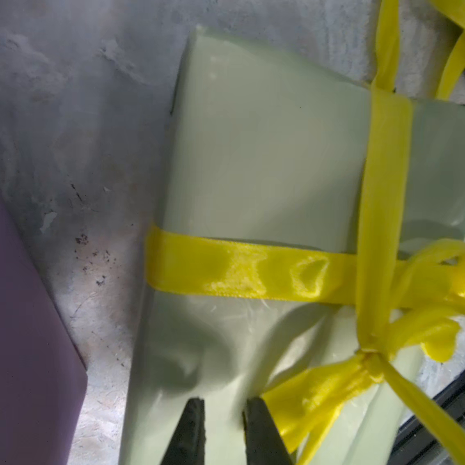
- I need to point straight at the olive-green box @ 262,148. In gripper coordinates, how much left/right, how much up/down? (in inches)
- The gripper should go 0.5 inches to the right and 3.0 inches up.
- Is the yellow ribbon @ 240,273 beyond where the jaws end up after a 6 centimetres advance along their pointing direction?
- No
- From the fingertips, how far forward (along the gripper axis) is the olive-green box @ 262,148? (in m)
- 0.035 metres forward.
